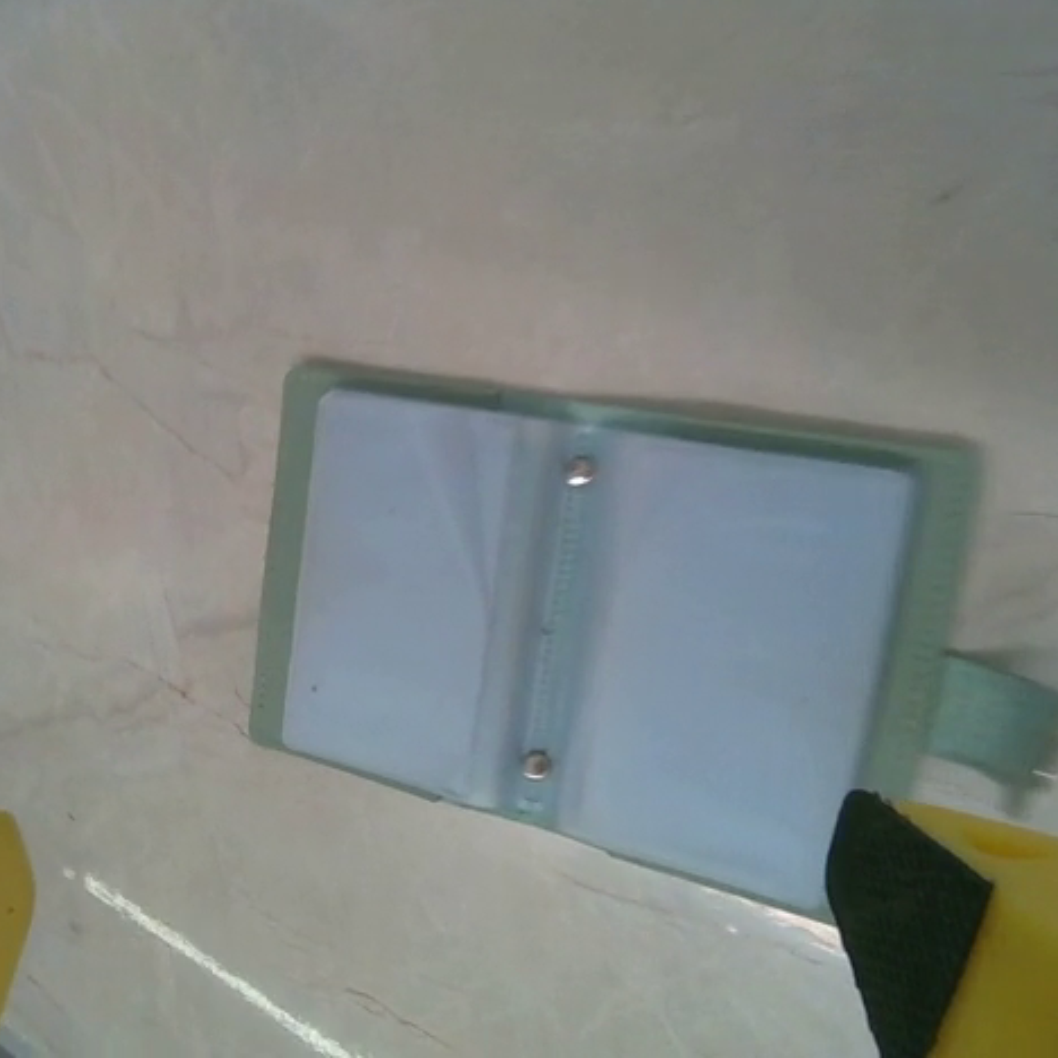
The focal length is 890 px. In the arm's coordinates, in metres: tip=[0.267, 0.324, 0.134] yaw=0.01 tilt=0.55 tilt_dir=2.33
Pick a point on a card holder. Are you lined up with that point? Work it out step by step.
Card holder: pixel (638, 629)
Going straight down, the gripper lands at: (629, 641)
Gap right in the picture ~ 0.002 m
Gap up in the picture ~ 0.003 m
Picture right, in the arm's axes = (cos(yaw), sin(yaw)) = (cos(0.01), sin(0.01)) = (1.000, 0.010)
Picture up, in the arm's axes = (-sin(yaw), cos(yaw)) = (-0.010, 1.000)
Move = gap right * picture right + gap up * picture up = 0.002 * (1.000, 0.010) + 0.003 * (-0.010, 1.000) = (0.002, 0.003) m
New position = tip + move = (0.267, 0.324) + (0.002, 0.003) = (0.269, 0.327) m
Distance to move = sqrt(0.002**2 + 0.003**2) = 0.004 m
Lined up (within 0.02 m)? 0.004 < 0.02, so yes
